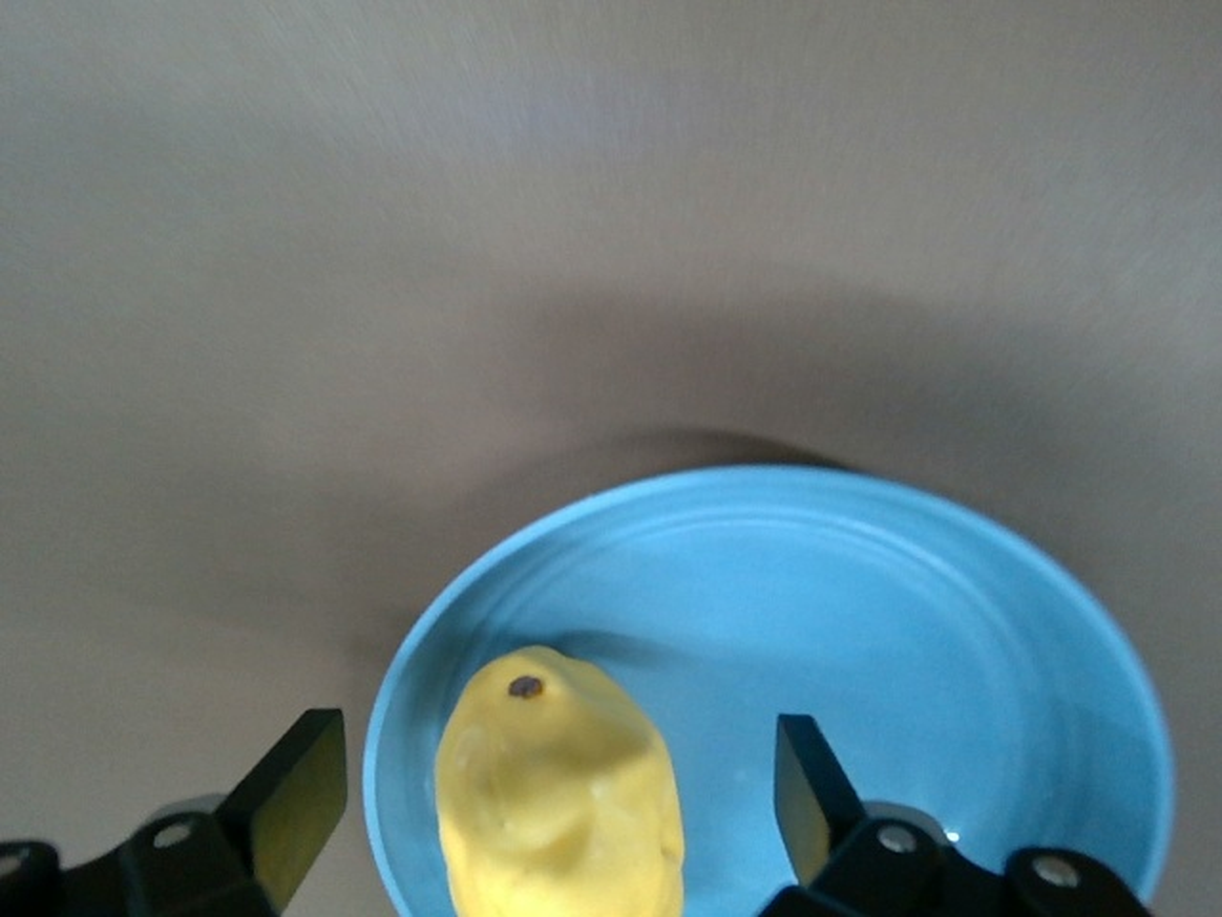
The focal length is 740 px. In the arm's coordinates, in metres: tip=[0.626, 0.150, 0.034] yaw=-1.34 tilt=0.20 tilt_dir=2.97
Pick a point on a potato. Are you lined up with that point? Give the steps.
Potato: at (562, 788)
Going straight down, the gripper lands at: (567, 730)
Error right in the picture ≈ 0.002 m
Error up in the picture ≈ -0.001 m
Picture right, in the arm's axes = (cos(yaw), sin(yaw)) = (cos(-1.34), sin(-1.34)) = (0.229, -0.973)
Picture up, in the arm's axes = (-sin(yaw), cos(yaw)) = (0.973, 0.229)
Move = error right · picture right + error up · picture up = 0.002 · (0.229, -0.973) + (-0.001) · (0.973, 0.229) = (-0.001, -0.002) m
Goal = tip + move = (0.626, 0.150) + (-0.001, -0.002) = (0.625, 0.148) m
Distance to move = √((-0.001)² + (-0.002)²) = 0.002 m
Lined up (within 0.02 m)? 0.002 < 0.02, so yes
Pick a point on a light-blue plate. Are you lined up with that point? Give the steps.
Light-blue plate: at (917, 631)
Going straight down, the gripper lands at: (567, 730)
Error right in the picture ≈ 0.085 m
Error up in the picture ≈ 0.009 m
Picture right, in the arm's axes = (cos(yaw), sin(yaw)) = (cos(-1.34), sin(-1.34)) = (0.229, -0.973)
Picture up, in the arm's axes = (-sin(yaw), cos(yaw)) = (0.973, 0.229)
Move = error right · picture right + error up · picture up = 0.085 · (0.229, -0.973) + 0.009 · (0.973, 0.229) = (0.028, -0.081) m
Goal = tip + move = (0.626, 0.150) + (0.028, -0.081) = (0.654, 0.069) m
Distance to move = √(0.028² + (-0.081)²) = 0.086 m
Lined up (within 0.02 m)? 0.086 ≥ 0.02, so no
